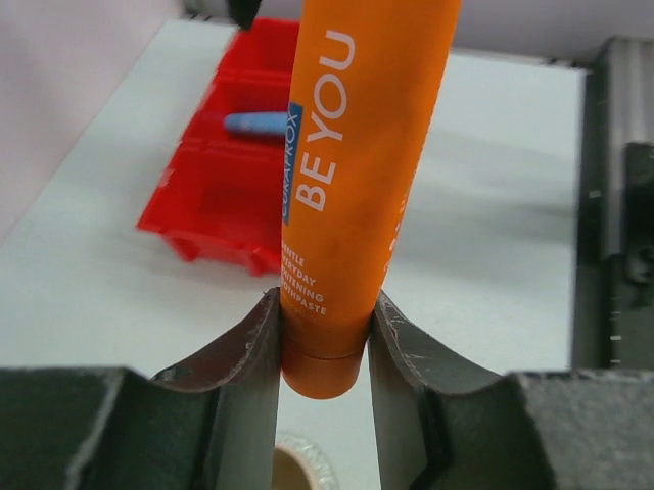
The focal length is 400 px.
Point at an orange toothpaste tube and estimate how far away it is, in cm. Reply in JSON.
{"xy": [371, 58], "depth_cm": 7.4}
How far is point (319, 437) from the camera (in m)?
0.388
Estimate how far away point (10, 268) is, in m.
0.507
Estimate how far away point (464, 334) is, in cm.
42.1
